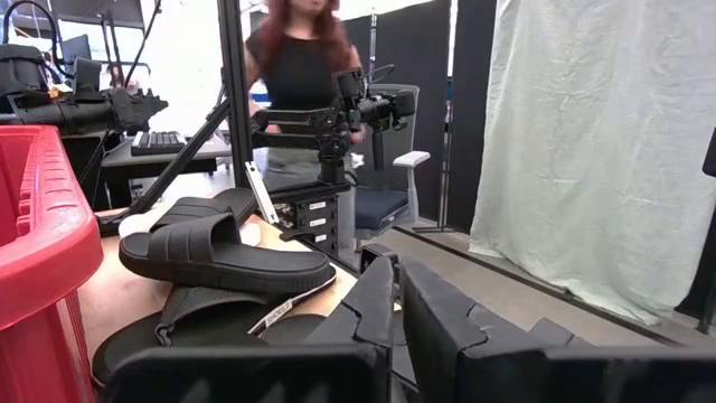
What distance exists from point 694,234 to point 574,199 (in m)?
0.516

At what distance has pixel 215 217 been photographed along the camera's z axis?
0.404 metres

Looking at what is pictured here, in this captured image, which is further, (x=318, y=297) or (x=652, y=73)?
(x=652, y=73)

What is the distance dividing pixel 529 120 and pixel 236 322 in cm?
216.1

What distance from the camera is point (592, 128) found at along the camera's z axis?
6.075 ft

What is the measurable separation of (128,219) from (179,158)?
14.5 centimetres

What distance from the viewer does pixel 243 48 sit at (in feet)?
2.341

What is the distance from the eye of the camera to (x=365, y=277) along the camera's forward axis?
3.55 inches

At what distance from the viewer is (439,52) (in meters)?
2.655

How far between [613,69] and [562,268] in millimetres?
1090

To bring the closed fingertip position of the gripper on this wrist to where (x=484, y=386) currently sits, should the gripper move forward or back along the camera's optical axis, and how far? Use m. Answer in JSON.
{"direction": "back", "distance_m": 0.059}

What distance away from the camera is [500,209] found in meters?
2.429

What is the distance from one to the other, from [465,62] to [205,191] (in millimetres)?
2142

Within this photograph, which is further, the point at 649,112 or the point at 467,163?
the point at 467,163

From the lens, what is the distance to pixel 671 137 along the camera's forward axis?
1.606 m

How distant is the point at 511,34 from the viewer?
2.162 meters

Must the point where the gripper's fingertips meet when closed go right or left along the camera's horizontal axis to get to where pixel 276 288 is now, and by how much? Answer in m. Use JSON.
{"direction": "left", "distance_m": 0.097}

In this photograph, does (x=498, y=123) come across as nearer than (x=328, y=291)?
No

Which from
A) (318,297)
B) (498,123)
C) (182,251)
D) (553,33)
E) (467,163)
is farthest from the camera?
(467,163)

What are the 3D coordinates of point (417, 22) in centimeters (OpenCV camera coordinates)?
(43.6, -139.4, 275.3)

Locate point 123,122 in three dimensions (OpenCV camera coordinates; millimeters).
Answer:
(-364, -127, 551)

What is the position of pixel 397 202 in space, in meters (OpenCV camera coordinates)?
(0.195, -0.018, 1.924)

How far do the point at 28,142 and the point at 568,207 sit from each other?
2215 millimetres

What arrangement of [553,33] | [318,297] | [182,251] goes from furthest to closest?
[553,33], [318,297], [182,251]

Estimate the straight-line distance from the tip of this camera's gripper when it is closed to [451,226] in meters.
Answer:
2.927

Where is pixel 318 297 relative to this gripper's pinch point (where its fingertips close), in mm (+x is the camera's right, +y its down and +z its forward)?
(-64, 96, 346)

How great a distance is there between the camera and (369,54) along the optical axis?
326.3cm
